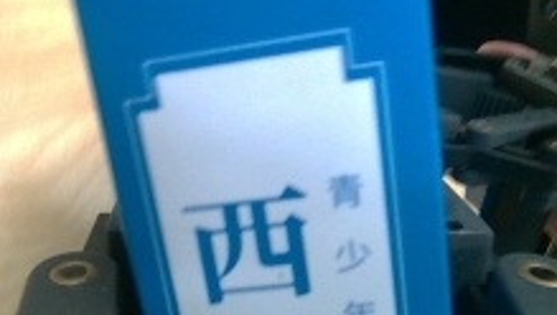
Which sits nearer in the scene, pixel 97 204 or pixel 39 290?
pixel 39 290

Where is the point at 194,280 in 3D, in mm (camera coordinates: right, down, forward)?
(-10, 15, 64)

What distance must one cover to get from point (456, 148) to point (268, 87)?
0.139 meters

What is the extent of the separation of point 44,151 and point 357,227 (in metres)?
0.191

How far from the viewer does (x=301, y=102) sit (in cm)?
5.8

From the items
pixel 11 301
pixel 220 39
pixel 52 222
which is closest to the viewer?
pixel 220 39

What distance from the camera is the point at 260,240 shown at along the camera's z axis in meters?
0.063

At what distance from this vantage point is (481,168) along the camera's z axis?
0.185 meters

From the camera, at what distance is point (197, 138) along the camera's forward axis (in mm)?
59

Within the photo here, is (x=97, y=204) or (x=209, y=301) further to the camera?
(x=97, y=204)

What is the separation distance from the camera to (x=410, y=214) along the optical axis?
0.204ft

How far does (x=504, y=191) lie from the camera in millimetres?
198

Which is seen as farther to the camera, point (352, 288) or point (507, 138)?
point (507, 138)

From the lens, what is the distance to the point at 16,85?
0.751 feet

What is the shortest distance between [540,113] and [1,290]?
197 mm

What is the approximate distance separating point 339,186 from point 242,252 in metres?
0.013

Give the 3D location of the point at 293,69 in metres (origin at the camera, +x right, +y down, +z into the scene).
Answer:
(0.001, -0.009, 0.057)

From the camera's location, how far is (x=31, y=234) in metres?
0.198

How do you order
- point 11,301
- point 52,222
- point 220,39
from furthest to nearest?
1. point 52,222
2. point 11,301
3. point 220,39

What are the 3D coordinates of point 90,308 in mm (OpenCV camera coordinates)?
(-24, 19, 67)

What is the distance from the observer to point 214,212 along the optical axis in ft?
0.203

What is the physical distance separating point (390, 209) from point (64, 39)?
0.243 metres

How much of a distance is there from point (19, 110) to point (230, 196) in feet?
0.638
